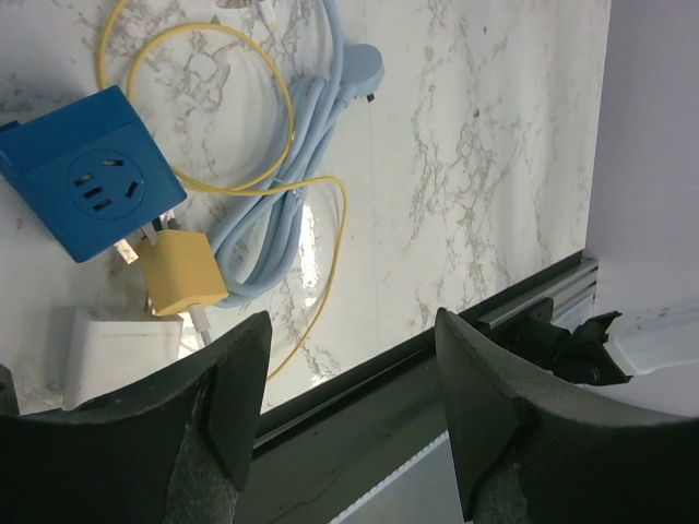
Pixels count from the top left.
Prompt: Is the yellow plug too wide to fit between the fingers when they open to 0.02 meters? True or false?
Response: true

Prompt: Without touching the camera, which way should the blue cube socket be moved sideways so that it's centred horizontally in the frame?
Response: right

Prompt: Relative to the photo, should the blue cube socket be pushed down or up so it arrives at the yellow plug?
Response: down

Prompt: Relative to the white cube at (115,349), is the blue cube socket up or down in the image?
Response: up

